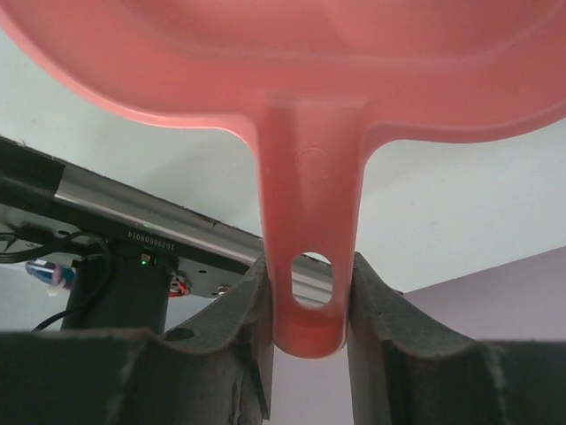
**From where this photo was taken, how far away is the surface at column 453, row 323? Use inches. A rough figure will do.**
16 inches, roughly.

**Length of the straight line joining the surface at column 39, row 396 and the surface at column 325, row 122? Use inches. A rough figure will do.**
It comes to 3 inches.

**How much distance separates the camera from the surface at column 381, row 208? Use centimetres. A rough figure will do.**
Approximately 25 centimetres.

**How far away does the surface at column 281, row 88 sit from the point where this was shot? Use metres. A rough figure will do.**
0.09 metres or so.

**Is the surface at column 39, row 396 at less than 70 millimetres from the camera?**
Yes

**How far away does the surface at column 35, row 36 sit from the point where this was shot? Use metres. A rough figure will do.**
Roughly 0.08 metres.

